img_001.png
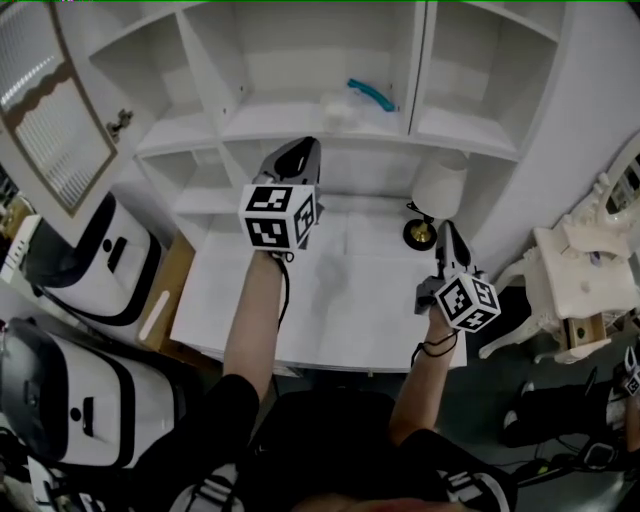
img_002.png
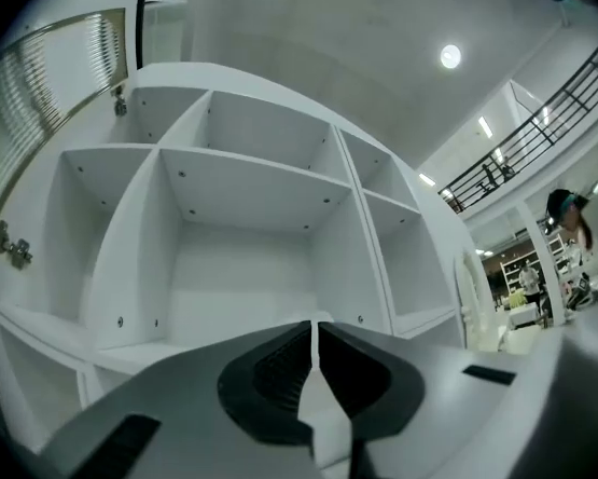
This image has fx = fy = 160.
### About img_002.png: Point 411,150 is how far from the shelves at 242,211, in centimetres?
About 588.8 centimetres, straight-line.

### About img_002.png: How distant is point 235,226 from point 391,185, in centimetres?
Best guess: 59.2 centimetres.

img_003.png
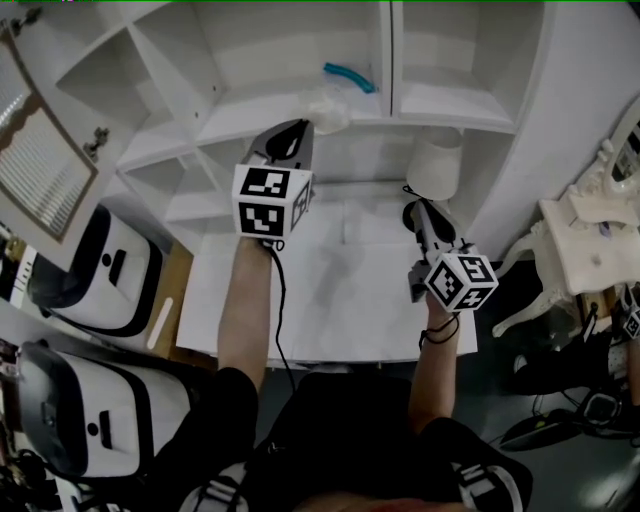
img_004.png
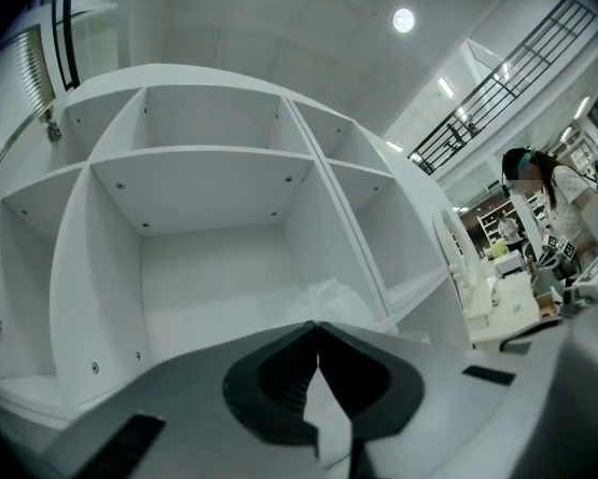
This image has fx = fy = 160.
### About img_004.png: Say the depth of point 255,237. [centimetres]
It's about 45.9 centimetres away.

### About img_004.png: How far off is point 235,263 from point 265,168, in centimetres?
Roughly 24.6 centimetres in a straight line.

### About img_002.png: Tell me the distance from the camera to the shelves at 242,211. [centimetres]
Approximately 41.3 centimetres.

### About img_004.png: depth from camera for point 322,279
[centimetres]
That's 32.9 centimetres.

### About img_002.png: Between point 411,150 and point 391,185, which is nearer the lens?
The nearer one is point 391,185.

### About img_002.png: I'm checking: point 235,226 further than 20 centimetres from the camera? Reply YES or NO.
YES

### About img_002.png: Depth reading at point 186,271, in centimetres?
Roughly 37.6 centimetres from the viewpoint.

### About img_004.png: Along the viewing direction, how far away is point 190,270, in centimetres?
The camera is 35.9 centimetres from point 190,270.

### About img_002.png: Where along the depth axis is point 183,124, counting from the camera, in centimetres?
Somewhere near 28.5 centimetres.

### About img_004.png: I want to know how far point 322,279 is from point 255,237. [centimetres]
My estimate is 23.2 centimetres.

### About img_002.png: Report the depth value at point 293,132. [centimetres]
Maybe 52.3 centimetres.

